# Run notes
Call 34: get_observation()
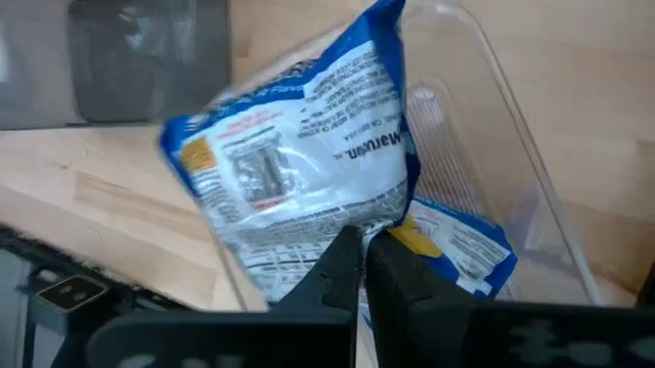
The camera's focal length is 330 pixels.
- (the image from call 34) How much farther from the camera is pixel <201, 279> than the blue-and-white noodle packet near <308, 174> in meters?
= 0.210
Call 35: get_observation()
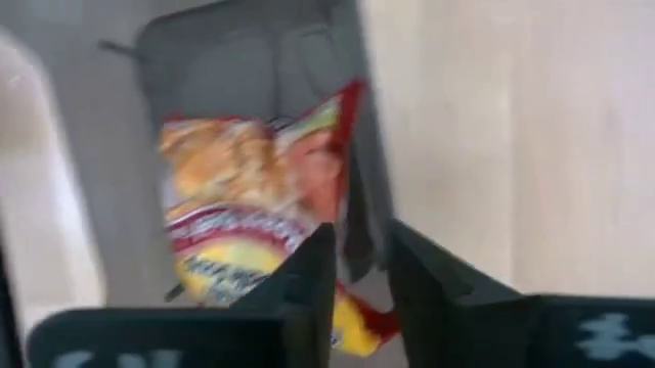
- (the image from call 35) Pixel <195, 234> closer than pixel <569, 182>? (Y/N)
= Y
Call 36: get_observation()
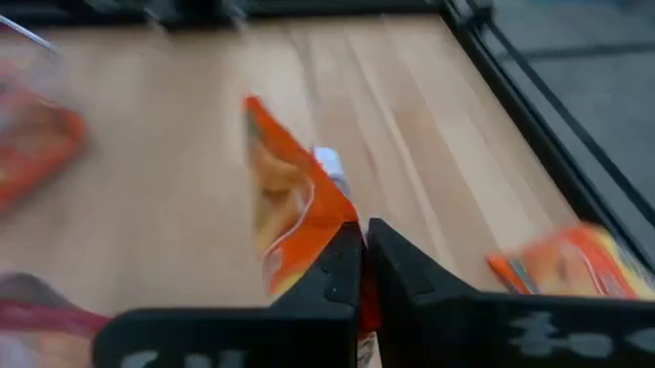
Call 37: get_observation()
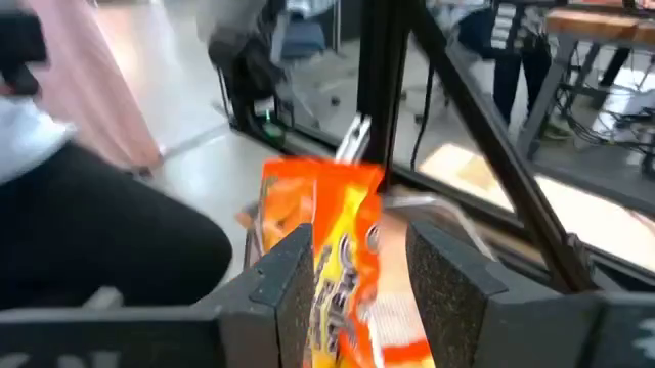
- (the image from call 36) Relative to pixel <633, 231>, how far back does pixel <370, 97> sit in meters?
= 0.100
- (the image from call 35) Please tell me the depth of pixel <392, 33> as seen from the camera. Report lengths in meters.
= 0.180
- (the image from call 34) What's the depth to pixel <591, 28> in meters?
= 0.195
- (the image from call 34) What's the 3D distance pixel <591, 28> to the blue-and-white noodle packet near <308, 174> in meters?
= 0.206
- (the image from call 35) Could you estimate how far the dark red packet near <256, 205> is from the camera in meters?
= 0.142
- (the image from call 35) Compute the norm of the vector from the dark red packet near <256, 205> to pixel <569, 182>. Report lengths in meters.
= 0.167
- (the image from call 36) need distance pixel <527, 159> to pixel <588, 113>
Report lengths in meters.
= 1.813
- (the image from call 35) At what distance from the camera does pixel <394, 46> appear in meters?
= 0.181
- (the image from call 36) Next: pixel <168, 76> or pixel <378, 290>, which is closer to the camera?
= pixel <378, 290>
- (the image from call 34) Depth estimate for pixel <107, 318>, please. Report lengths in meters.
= 0.318
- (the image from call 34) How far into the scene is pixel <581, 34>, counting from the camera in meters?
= 0.196
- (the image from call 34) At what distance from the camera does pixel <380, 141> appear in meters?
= 0.091
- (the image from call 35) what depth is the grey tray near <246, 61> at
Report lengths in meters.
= 0.190
